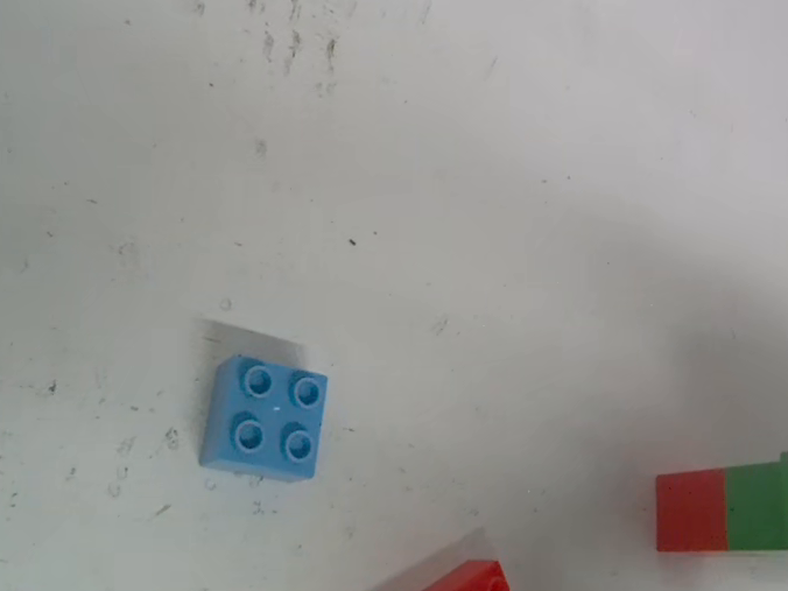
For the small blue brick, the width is 1.3 inches.
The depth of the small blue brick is 9.6 inches.
